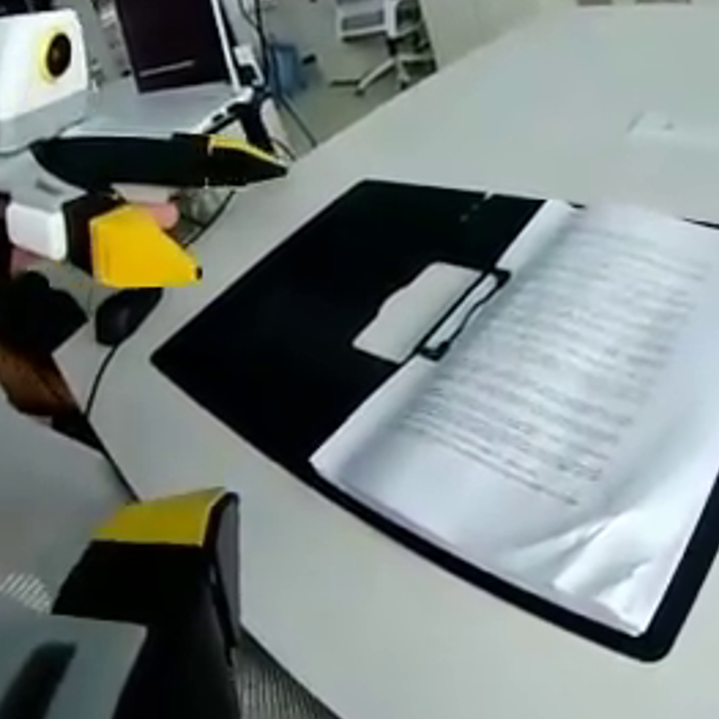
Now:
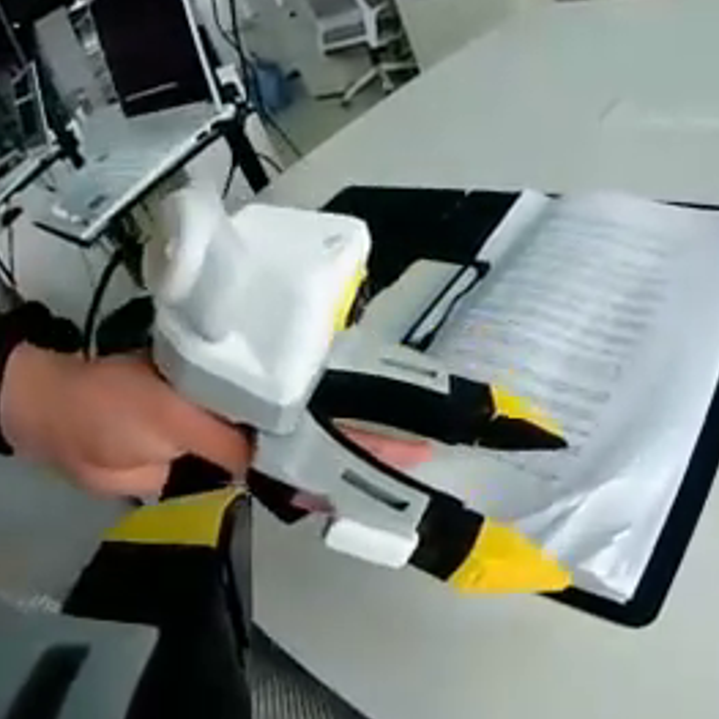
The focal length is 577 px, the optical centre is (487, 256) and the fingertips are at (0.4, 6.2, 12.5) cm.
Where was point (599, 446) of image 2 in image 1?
[619, 471]
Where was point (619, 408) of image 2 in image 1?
[641, 434]
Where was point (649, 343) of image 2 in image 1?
[673, 367]
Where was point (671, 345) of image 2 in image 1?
[695, 371]
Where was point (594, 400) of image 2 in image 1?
[616, 423]
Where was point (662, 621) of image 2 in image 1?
[675, 656]
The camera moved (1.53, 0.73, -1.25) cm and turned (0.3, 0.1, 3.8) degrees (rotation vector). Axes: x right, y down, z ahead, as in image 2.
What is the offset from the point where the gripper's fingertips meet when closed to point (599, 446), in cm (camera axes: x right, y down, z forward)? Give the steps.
In image 1: (619, 471)
Lens distortion: too large to triangulate
Depth by eye ≈ 28.2 cm
Right of the camera ≈ 5.7 cm
Down from the camera ≈ 9.8 cm
From the fingertips = (right, down, depth) - fingertips = (5.7, 9.8, 28.2) - (0.4, 6.2, 12.5) = (5.3, 3.6, 15.7) cm
Would the fingertips close on that exact spot? no
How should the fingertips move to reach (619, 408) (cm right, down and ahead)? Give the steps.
In image 1: (641, 434)
Lens distortion: too large to triangulate
Depth by eye ≈ 29.9 cm
Right of the camera ≈ 7.1 cm
Down from the camera ≈ 8.2 cm
From the fingertips = (right, down, depth) - fingertips = (7.1, 8.2, 29.9) - (0.4, 6.2, 12.5) = (6.7, 2.0, 17.4) cm
Would the fingertips close on that exact spot? no
